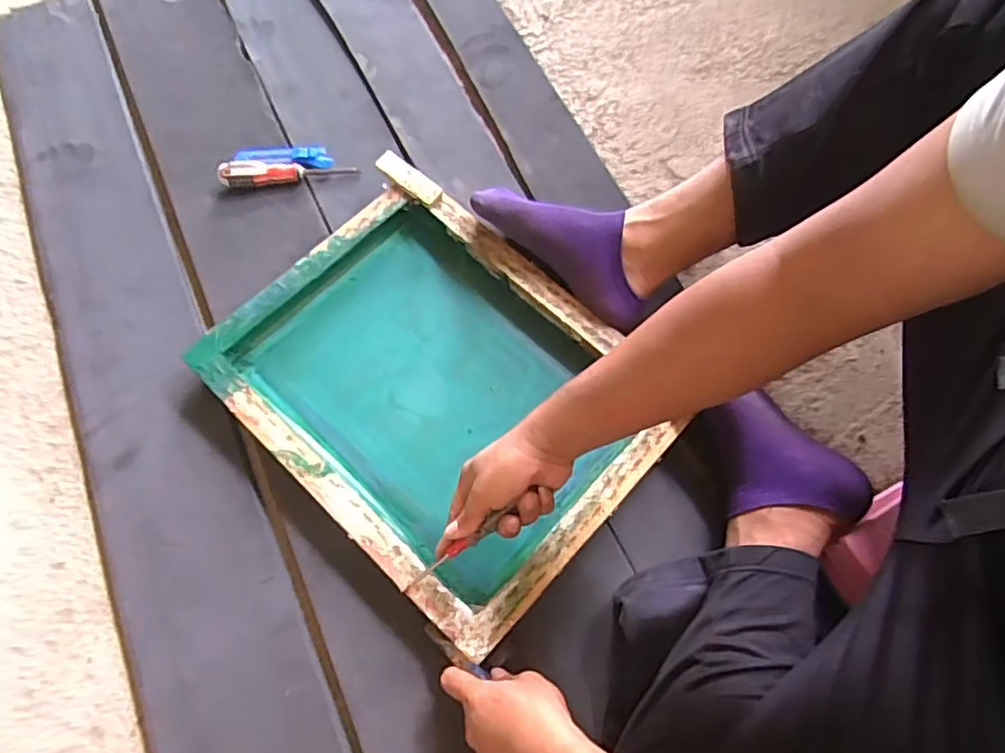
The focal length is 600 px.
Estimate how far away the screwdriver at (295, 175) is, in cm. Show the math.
Edges: (216, 172), (359, 172)
True size across the line of sight ≈ 19.0 cm
Apparent size = 359 − 216 = 143 px
Depth = focal length × true size ÷ apparent size = 600 × 19.0 ÷ 143 = 79.7 cm
